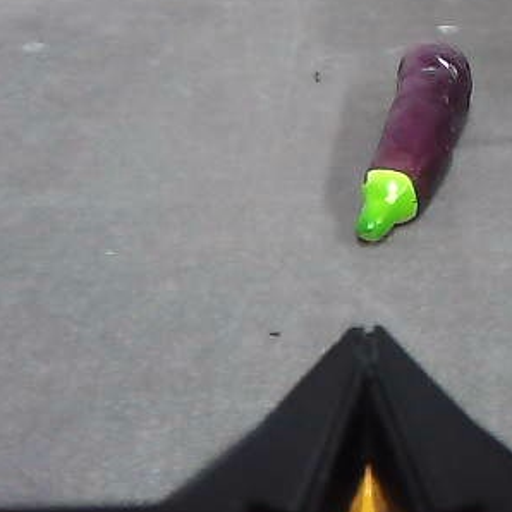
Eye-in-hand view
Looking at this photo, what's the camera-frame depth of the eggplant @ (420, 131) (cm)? 38.7
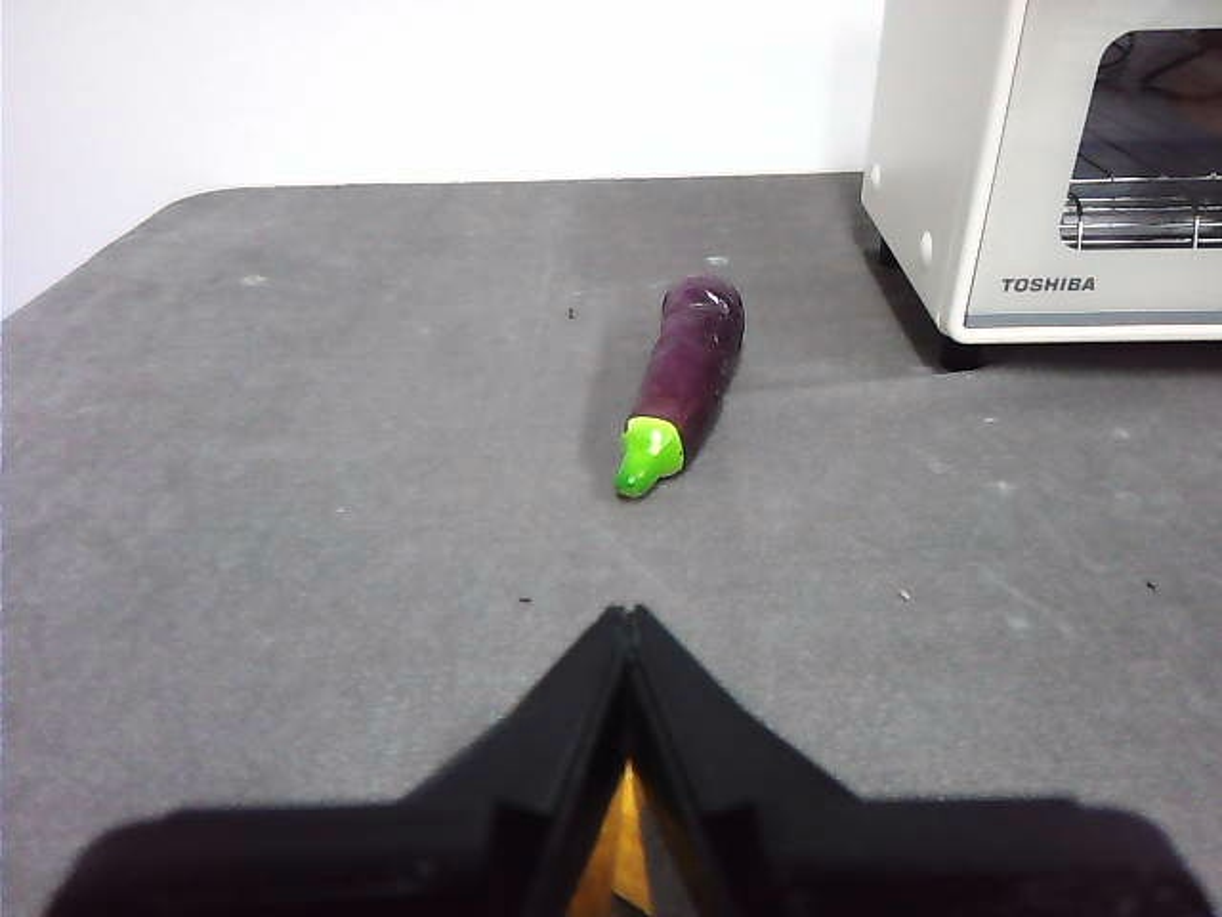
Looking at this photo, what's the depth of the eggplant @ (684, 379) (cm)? 38.1
